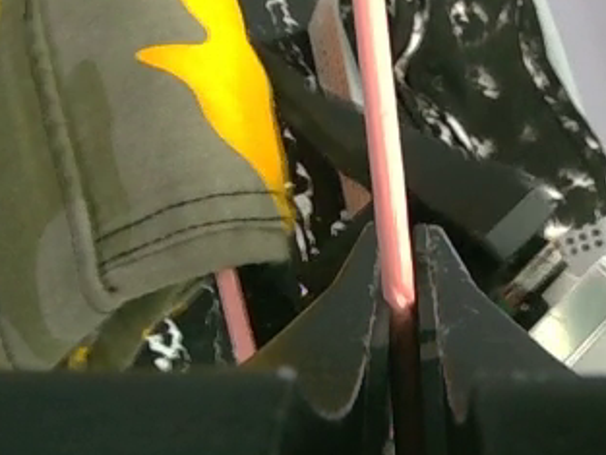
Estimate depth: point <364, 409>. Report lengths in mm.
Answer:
78 millimetres
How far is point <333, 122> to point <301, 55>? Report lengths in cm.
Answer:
48.7 centimetres
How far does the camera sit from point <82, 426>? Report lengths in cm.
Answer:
3.5 centimetres
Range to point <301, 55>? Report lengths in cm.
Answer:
68.7 centimetres
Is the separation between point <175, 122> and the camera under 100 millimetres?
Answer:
Nope
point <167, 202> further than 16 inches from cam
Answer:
Nope
